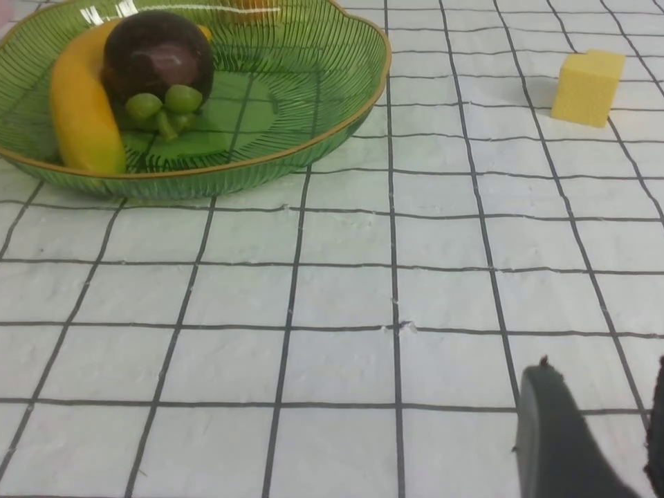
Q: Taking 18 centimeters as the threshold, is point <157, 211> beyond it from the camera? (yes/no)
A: yes
